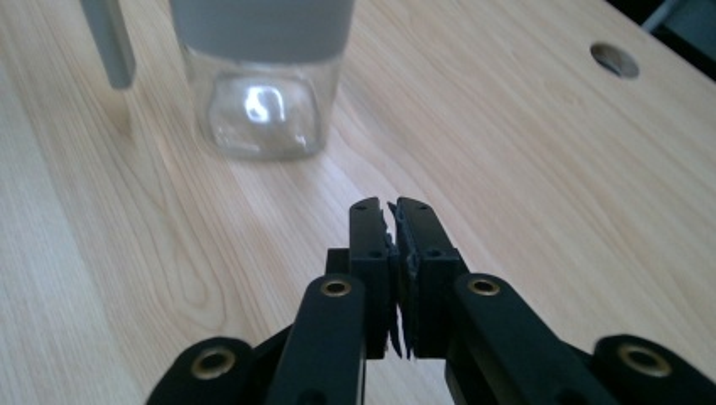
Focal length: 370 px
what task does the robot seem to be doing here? Approaching a clear container, possibly to grasp it
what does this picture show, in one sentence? A black robot gripper over a light wood table, with a clear, grey-topped container in front of it.
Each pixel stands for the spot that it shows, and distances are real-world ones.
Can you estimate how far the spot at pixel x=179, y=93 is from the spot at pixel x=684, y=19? A string stretched from the spot at pixel x=684, y=19 to the spot at pixel x=179, y=93 would measure 1536 millimetres.
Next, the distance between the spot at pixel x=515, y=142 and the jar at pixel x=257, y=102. Measured in 3D, the distance from the spot at pixel x=515, y=142 to the jar at pixel x=257, y=102 is 177 millimetres.
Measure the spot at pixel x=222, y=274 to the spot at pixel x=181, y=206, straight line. The distance separating the spot at pixel x=222, y=274 and the spot at pixel x=181, y=206 is roughly 42 millimetres.
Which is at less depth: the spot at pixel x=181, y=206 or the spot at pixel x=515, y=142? In the depth comparison of the spot at pixel x=181, y=206 and the spot at pixel x=515, y=142, the closer one is the spot at pixel x=181, y=206.
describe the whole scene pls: A black two-fingered gripper with brass-coloured rings at its joints reaches over a light wood-grain table, its fingers close together. Ahead of it, towards the upper left, is a clear container with a grey upper part and a grey handle-like piece beside it. There is a round hole in the tabletop towards the upper right.
